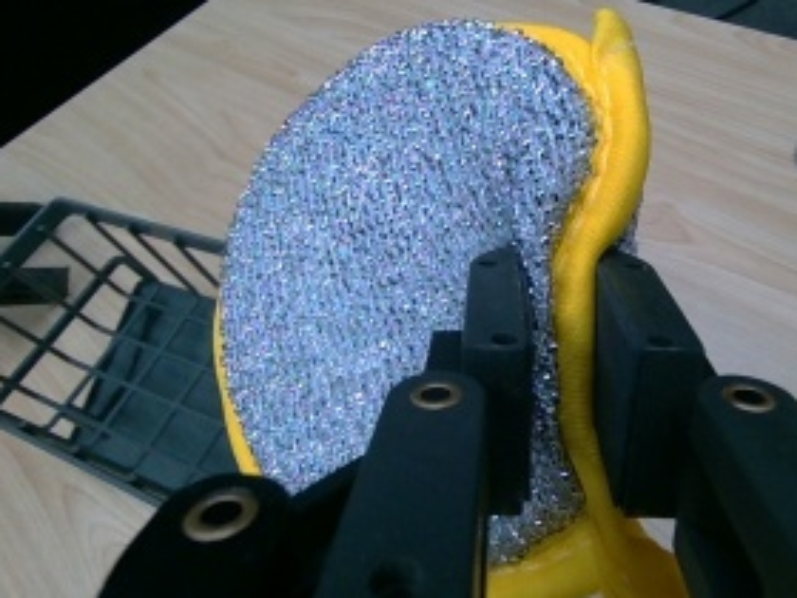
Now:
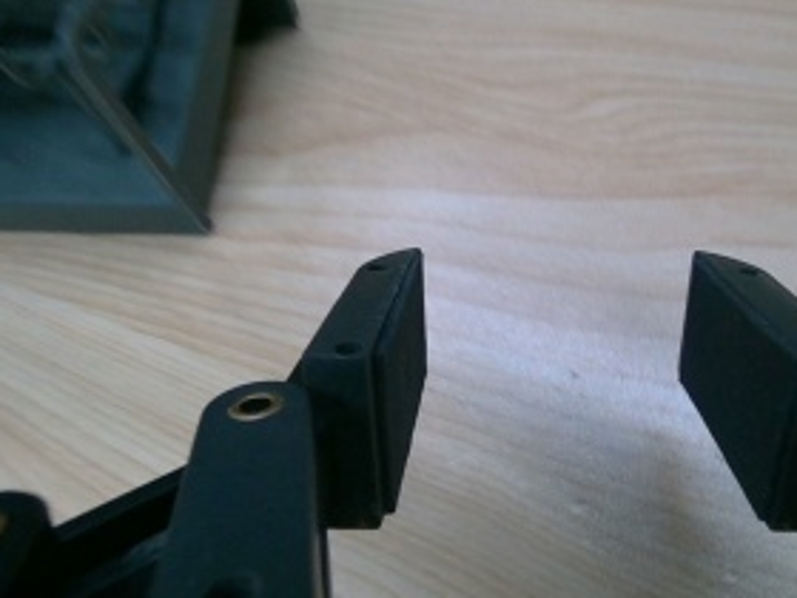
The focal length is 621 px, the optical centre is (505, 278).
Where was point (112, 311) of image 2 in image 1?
out of view
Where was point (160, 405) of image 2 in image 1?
out of view
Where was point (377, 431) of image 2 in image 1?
on the gripper
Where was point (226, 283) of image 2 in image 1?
out of view
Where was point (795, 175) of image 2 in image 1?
out of view
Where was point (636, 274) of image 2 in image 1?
out of view
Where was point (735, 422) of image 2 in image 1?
on the gripper
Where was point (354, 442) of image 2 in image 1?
on the gripper
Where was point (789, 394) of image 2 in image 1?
on the gripper
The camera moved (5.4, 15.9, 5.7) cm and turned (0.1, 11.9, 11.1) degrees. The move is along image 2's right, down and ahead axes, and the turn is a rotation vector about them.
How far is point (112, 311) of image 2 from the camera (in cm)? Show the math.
In image 1: out of view, so can't triangulate
Depth ≈ 16.1 cm
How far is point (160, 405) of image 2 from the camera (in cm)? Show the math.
In image 1: out of view, so can't triangulate
Depth ≈ 14.6 cm
